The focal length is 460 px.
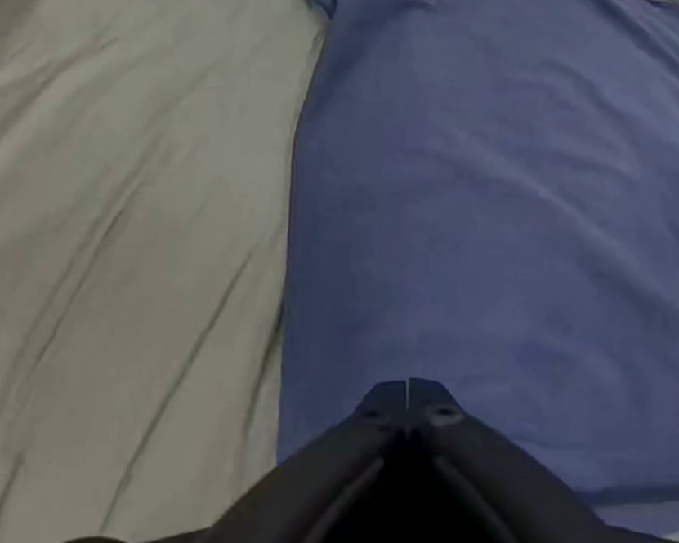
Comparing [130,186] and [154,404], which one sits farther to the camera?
[130,186]

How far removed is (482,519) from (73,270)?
23.6 cm

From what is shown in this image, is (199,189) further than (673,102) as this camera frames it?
No

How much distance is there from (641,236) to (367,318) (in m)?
0.17

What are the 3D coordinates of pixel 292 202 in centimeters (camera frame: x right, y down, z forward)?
(-2.5, -3.7, 24.7)

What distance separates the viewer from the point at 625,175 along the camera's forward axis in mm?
253

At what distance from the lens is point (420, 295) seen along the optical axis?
22.0cm

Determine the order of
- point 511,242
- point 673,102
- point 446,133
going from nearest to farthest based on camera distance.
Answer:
point 511,242 → point 446,133 → point 673,102

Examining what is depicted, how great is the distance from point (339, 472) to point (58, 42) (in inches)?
15.89

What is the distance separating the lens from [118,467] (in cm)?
19.1

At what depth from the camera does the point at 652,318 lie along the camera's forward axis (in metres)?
0.21

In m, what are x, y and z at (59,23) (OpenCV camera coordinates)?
(-0.261, -0.207, 0.331)

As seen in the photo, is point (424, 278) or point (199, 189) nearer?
point (424, 278)

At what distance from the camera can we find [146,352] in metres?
0.21

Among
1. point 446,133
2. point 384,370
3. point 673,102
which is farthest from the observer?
point 673,102

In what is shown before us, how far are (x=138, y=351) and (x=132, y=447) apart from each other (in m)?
0.05

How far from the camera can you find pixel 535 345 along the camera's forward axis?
0.690 ft

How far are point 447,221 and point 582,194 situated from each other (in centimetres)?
9.0

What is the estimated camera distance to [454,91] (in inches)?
10.81

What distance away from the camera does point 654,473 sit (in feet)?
0.59

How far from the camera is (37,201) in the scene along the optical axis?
0.25 meters

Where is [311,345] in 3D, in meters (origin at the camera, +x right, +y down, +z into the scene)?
(-0.013, 0.034, 0.212)

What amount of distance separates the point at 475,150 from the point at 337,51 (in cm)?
11.5
